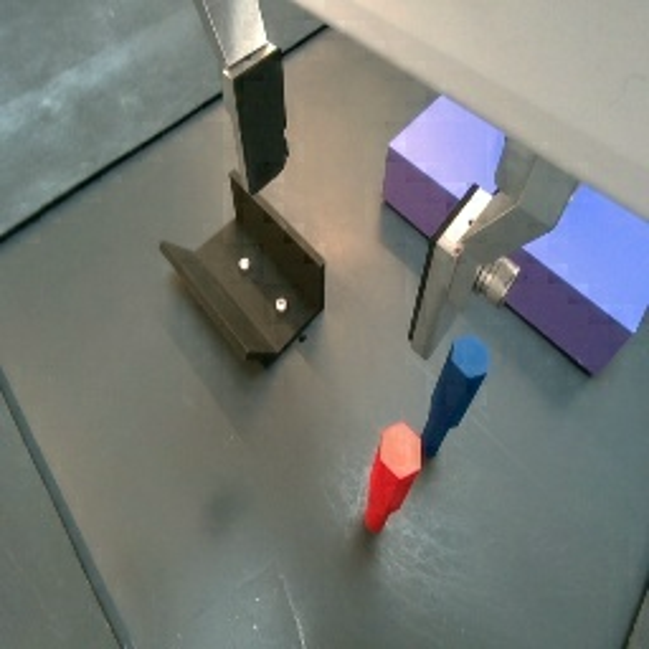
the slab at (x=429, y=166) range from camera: 36 cm
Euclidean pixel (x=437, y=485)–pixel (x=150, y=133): 42 cm
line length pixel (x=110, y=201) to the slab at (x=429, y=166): 33 cm
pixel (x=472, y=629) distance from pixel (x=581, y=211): 27 cm
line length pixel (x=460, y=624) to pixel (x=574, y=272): 22 cm
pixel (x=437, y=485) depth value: 29 cm
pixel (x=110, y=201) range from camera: 42 cm
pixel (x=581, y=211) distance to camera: 34 cm
